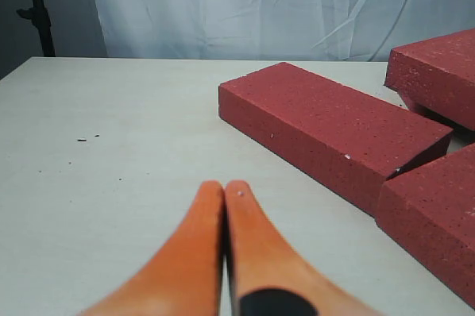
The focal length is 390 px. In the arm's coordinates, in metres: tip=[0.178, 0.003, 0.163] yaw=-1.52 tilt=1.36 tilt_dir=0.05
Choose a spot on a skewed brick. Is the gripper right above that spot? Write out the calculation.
Skewed brick: at (431, 221)
Spot straight below the gripper: below the picture
Offset right in the picture: about 0.161 m
Offset up in the picture: about 0.123 m
Picture right, in the arm's axes = (cos(yaw), sin(yaw)) = (cos(-1.52), sin(-1.52)) = (0.051, -0.999)
Picture up, in the arm's axes = (-sin(yaw), cos(yaw)) = (0.999, 0.051)
Move = offset right * picture right + offset up * picture up = 0.161 * (0.051, -0.999) + 0.123 * (0.999, 0.051) = (0.131, -0.155) m
New position = tip + move = (0.178, 0.003) + (0.131, -0.155) = (0.309, -0.152) m
Distance to move = sqrt(0.131^2 + (-0.155)^2) = 0.203 m
Lined up (within 0.02 m)? 0.203 >= 0.02, so no
